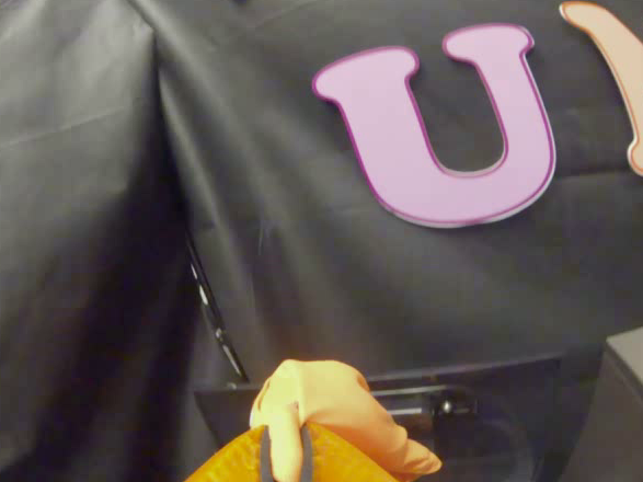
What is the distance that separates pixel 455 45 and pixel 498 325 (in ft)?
1.527

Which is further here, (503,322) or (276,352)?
(276,352)

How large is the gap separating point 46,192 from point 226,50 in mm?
373

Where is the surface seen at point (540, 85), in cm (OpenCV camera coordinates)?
(30.0, -25.1, 37.7)

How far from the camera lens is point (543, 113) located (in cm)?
38.3

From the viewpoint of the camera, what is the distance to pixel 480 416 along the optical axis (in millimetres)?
260

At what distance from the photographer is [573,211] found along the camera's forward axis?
16.09 inches

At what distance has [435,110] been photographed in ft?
1.444

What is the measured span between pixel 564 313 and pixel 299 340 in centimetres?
44.0

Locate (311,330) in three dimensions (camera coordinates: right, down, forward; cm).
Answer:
(-1.5, 16.9, 57.9)

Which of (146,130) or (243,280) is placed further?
(243,280)

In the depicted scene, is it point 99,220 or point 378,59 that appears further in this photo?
point 378,59

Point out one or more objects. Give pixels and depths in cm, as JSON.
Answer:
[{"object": "raised lid", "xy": [468, 390], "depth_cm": 26.0}]

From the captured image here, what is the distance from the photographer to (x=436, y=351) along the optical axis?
52.5 cm

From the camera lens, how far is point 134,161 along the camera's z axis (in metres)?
0.440

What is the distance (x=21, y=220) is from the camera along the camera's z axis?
30.4cm

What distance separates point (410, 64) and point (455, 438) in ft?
1.679

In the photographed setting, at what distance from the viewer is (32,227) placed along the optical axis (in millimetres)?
314
